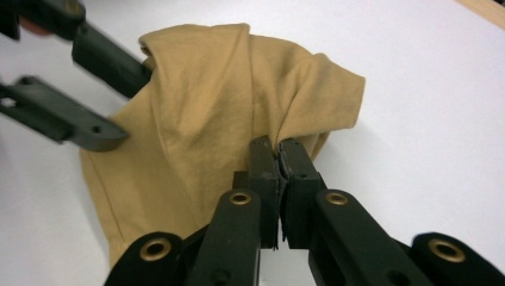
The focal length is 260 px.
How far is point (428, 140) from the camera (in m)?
0.203
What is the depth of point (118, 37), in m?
0.225
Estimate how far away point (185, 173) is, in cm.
10.3
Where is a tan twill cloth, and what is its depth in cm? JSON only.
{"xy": [238, 86], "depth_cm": 10.5}
